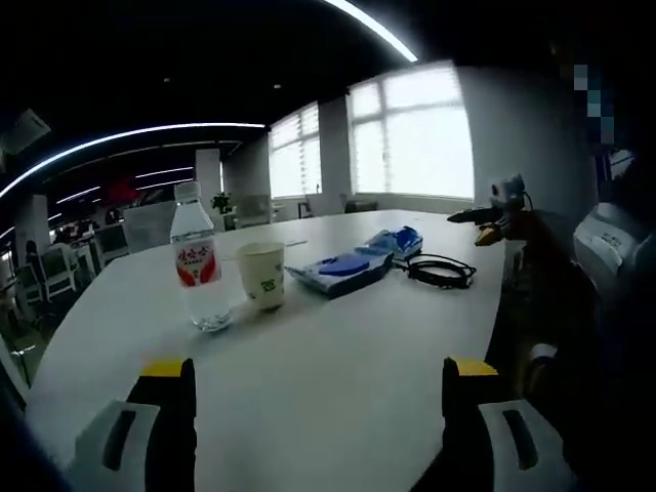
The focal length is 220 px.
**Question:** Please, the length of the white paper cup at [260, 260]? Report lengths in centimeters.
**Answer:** Roughly 9.1 centimeters at its longest.

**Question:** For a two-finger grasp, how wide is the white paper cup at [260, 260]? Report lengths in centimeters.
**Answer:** Somewhere near 5.5 centimeters.

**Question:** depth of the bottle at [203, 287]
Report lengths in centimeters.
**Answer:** I'd say 21.3 centimeters.

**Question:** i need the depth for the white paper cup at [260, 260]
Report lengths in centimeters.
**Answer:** Roughly 25.7 centimeters from the viewpoint.

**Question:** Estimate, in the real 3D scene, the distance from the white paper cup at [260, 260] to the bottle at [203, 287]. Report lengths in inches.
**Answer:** About 3.1 inches.

